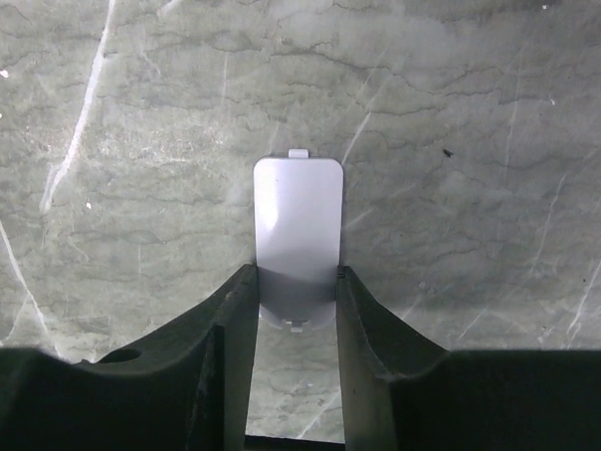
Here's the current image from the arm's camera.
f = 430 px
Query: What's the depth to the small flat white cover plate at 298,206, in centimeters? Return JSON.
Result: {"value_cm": 13.9}
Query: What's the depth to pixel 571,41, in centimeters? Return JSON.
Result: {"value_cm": 11.3}
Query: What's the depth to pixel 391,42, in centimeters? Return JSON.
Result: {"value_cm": 11.6}
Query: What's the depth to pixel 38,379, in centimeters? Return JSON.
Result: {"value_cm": 3.4}
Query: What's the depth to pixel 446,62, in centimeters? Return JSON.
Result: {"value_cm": 11.8}
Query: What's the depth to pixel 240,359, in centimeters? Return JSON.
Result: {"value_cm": 10.1}
